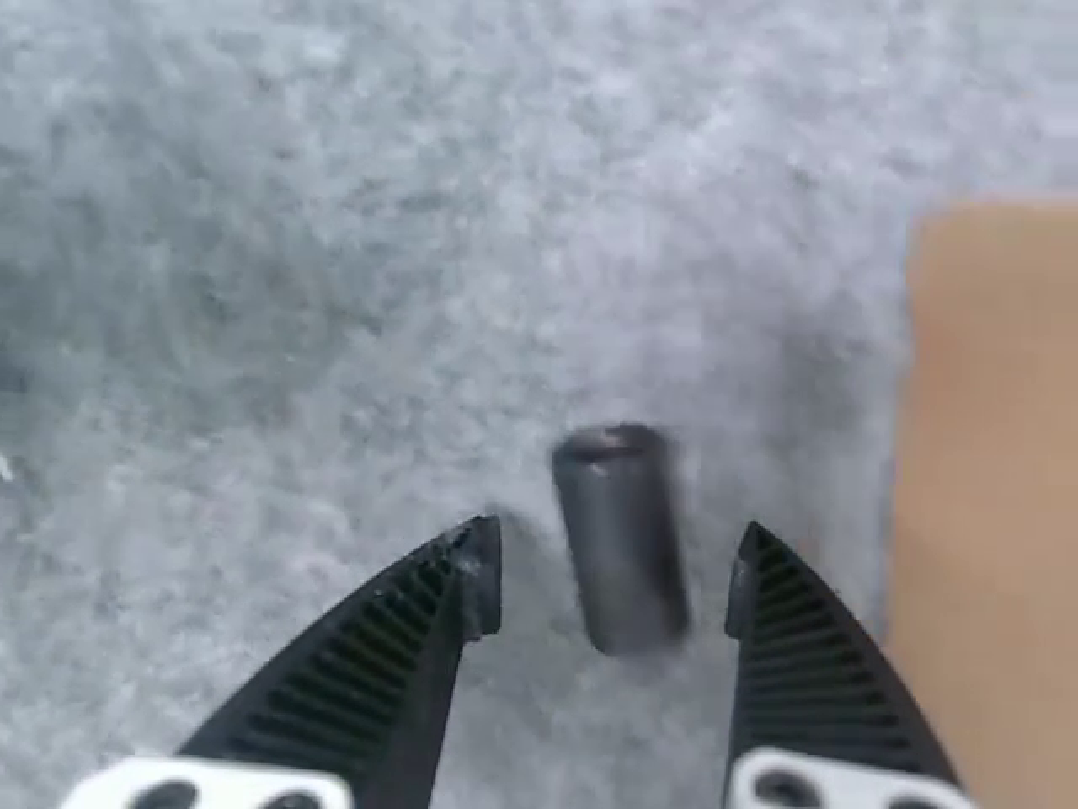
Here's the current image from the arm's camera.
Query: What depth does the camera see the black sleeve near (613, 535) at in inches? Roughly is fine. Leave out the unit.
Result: 5
